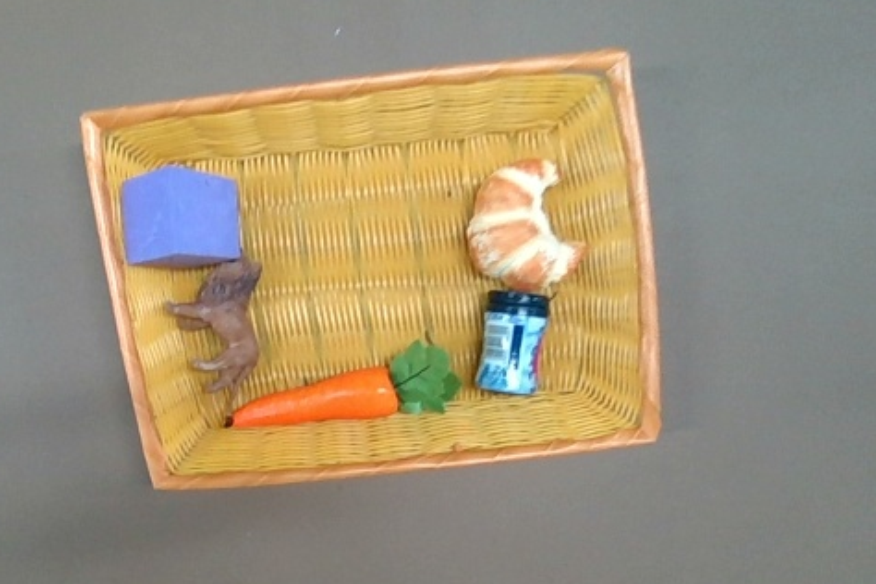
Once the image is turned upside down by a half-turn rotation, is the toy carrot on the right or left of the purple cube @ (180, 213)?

left

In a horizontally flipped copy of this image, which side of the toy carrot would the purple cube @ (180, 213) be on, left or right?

right

